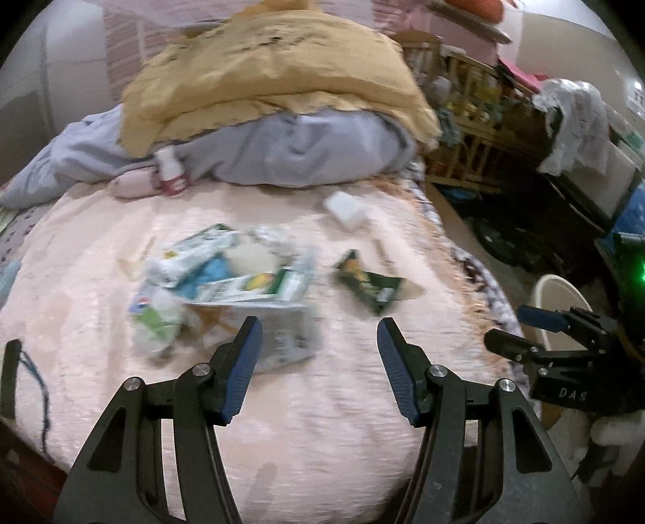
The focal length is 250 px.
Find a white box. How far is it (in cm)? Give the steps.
Pixel: (345, 206)
Opposite edges: (332, 194), (363, 225)
Apparent size = sqrt((363 - 332)**2 + (225 - 194)**2) = 44 px
Physical size ~ 6.7 cm
Distance = focal length * physical size / apparent size = 250 * 6.7 / 44 = 38.1 cm
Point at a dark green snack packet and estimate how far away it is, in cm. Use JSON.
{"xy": [368, 286], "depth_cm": 27.0}
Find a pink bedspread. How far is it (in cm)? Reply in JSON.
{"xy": [323, 403], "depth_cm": 19.8}
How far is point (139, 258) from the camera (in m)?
0.33
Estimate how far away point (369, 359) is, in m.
0.23
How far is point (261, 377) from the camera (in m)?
0.22
